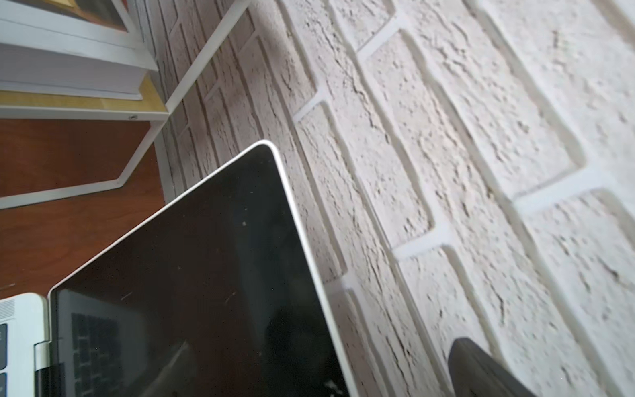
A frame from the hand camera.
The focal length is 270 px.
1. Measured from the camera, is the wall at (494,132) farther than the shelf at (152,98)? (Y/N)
N
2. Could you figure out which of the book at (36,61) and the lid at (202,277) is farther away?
The book
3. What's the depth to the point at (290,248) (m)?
0.11m
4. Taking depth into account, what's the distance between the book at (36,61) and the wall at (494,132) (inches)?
13in
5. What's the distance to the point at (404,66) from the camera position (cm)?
23cm
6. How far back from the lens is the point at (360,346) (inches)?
10in
